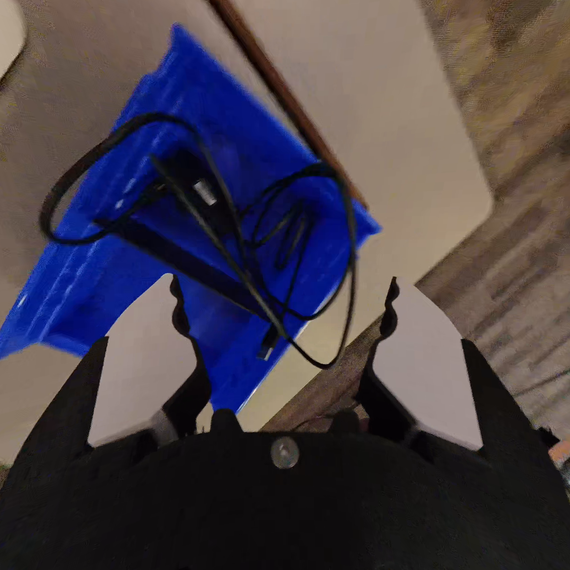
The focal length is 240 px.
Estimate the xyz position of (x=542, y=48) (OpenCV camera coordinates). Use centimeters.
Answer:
(115.3, -106.0, 107.1)

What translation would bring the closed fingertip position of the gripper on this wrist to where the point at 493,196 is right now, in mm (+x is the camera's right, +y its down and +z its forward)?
(1137, -472, 1157)

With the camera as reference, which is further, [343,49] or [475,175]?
[475,175]

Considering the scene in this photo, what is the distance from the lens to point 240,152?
266 millimetres

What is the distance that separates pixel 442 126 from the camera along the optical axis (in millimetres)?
307

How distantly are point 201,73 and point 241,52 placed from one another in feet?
0.328

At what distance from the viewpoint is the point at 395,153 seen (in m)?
0.307

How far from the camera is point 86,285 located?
261 mm

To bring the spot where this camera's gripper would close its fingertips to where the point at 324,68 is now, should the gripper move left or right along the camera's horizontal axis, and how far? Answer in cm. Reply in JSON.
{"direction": "right", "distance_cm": 4.2}

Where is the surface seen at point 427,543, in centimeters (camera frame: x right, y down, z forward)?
(2.3, 4.3, 3.9)

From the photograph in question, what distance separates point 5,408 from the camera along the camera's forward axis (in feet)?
1.004

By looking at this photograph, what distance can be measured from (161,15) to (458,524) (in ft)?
1.186

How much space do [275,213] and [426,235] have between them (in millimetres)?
235

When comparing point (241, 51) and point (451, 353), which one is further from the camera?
point (241, 51)

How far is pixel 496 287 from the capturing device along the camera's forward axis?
1560 millimetres

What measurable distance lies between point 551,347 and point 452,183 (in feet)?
8.569

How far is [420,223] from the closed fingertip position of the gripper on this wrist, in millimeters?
299

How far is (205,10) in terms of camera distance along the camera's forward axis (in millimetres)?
220

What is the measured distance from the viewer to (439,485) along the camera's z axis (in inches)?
1.80

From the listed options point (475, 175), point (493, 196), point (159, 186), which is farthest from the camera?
point (493, 196)

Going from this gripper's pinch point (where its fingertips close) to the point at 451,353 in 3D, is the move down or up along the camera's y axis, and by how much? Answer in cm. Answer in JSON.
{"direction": "down", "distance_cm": 3.0}

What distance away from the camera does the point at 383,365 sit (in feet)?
0.241

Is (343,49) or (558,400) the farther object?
(558,400)

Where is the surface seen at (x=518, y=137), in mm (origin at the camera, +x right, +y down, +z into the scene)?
(1174, -743, 1204)

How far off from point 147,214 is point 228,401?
23.4 centimetres

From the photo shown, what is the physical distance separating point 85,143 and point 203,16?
6.43 inches

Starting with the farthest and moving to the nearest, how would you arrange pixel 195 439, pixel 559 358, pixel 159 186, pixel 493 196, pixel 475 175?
pixel 559 358, pixel 493 196, pixel 475 175, pixel 159 186, pixel 195 439
